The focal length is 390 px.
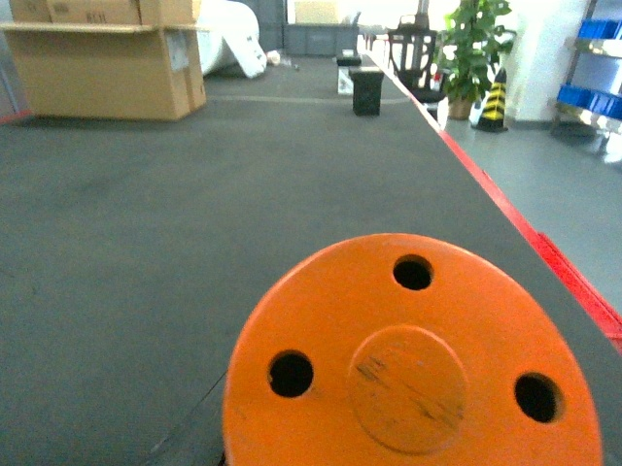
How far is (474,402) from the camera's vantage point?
0.070m

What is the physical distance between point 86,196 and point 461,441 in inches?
30.77

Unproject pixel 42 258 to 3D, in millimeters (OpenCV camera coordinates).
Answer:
(-375, 23, 525)

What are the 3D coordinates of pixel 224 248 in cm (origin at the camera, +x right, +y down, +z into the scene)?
(-13.3, 0.9, 55.4)

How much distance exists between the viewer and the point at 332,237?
1.929 ft

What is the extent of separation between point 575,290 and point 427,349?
516 mm

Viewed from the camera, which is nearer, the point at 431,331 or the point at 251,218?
the point at 431,331

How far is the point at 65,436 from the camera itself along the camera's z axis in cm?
31.3

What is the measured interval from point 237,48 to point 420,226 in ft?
5.216

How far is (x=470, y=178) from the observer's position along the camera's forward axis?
2.670 ft

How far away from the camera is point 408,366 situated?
73mm

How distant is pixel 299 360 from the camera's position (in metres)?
0.077

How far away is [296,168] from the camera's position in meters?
0.847

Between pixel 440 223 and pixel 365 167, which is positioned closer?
pixel 440 223

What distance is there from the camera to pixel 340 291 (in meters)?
0.080

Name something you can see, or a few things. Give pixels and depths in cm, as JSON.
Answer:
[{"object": "round orange cap", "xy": [412, 365], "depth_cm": 7.3}]

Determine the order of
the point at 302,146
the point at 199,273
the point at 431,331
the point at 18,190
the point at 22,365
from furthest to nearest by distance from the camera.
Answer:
1. the point at 302,146
2. the point at 18,190
3. the point at 199,273
4. the point at 22,365
5. the point at 431,331

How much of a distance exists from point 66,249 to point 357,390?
594 millimetres
